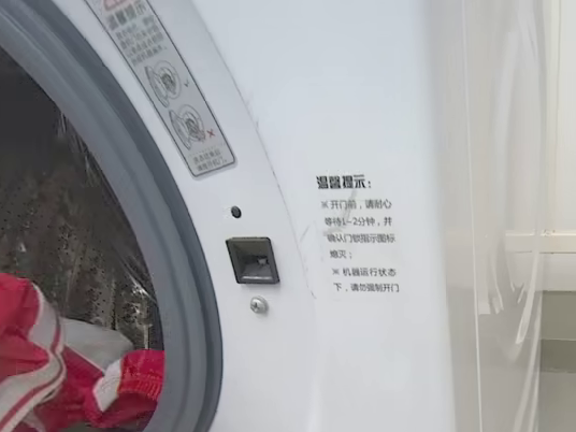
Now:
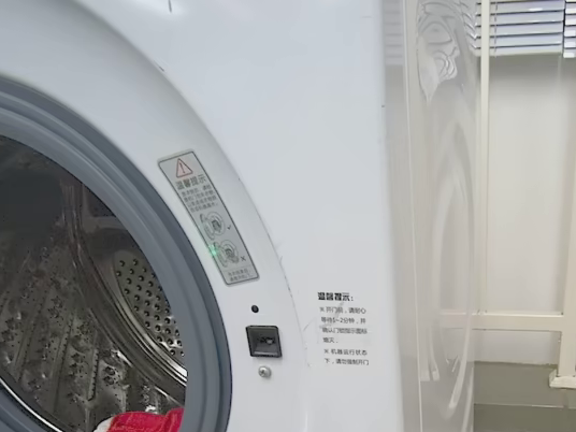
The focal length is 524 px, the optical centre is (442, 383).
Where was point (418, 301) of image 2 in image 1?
[474, 192]
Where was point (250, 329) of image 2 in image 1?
[233, 243]
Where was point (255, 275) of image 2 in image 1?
[230, 159]
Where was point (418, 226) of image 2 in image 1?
[473, 67]
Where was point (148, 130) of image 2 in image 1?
out of view
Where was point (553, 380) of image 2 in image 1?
out of view
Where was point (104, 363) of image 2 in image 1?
[119, 302]
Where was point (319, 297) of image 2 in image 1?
[320, 184]
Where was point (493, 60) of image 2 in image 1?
out of view
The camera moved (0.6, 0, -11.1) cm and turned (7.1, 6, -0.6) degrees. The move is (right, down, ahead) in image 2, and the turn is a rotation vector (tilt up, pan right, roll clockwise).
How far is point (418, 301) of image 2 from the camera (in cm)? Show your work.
Same point in image 1: (474, 192)
Lens distortion: small
With the camera's turn undone = (474, 192) rotated by (-7.1, -6, 0.6) degrees = (420, 263)
Parallax in y = 263 - 301 = -38 px
Pixels from centre = 263 - 383 = -120 px
Depth = (focal length · move down - pixels from centre · move ahead) / parallax = (524 · 0 - (-120) · (-11.1)) / (-38) = (0 - 1332) / (-38) = -1332 / (-38) = 35.1 cm
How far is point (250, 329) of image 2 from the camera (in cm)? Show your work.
Same point in image 1: (233, 243)
Lens distortion: small
With the camera's turn undone = (233, 243) rotated by (-7.1, -6, 0.6) degrees = (174, 303)
Parallax in x = 174 - 250 = -76 px
Pixels from centre = 174 - 442 = -268 px
Depth = (focal length · move right - pixels from centre · move ahead) / parallax = (524 · 0.6 - (-268) · (-11.1)) / (-76) = (314.4 - 2974.8) / (-76) = -2660.4 / (-76) = 35.0 cm
